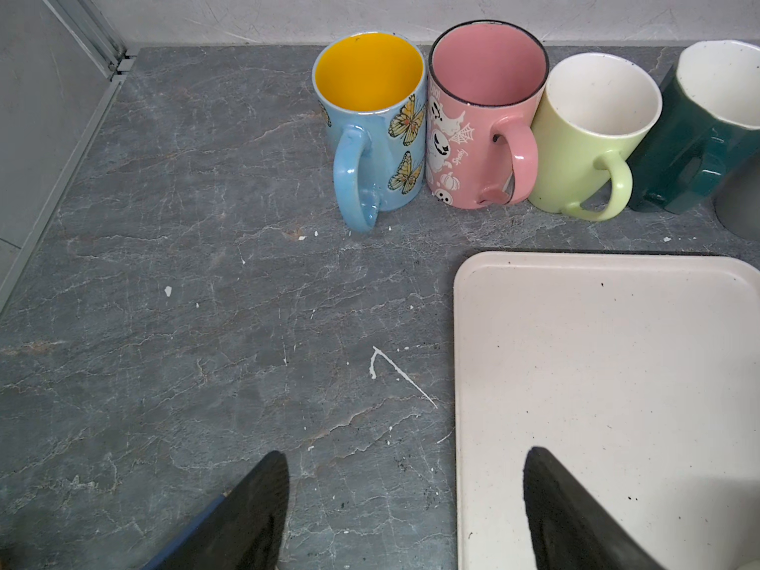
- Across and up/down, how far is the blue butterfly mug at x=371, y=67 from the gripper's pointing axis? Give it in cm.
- left 2.8 cm, up 11.4 cm
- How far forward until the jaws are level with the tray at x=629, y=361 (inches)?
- about 6.0 in
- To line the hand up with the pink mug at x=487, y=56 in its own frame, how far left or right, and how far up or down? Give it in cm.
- right 6.7 cm, up 12.0 cm
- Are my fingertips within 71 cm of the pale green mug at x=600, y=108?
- yes
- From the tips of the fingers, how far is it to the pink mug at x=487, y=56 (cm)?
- about 29.3 cm
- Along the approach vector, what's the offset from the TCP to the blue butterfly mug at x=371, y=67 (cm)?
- about 26.4 cm
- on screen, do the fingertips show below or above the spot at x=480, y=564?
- above
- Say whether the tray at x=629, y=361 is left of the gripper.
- no
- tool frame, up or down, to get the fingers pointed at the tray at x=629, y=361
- down
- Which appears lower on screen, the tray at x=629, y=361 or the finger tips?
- the finger tips
